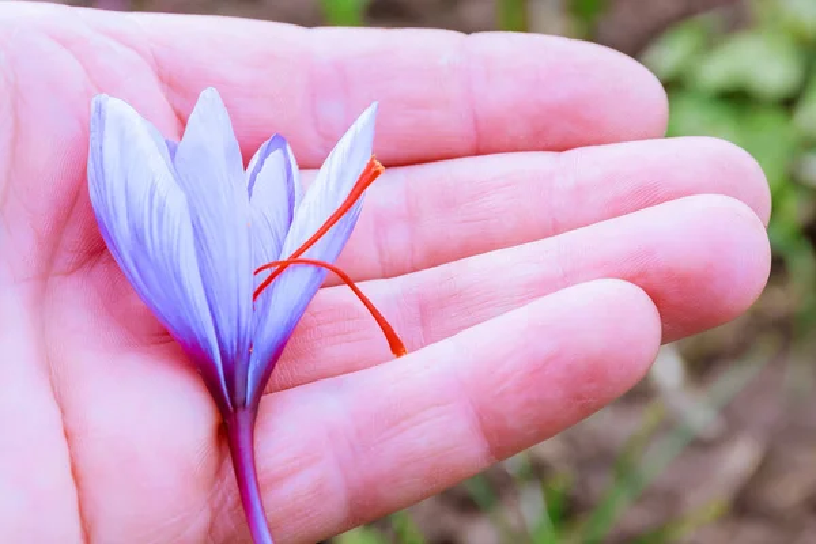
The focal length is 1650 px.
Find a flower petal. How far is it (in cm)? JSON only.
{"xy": [221, 230], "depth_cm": 19.9}
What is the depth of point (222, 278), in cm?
19.8
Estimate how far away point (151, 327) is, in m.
0.203
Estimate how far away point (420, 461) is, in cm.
19.5
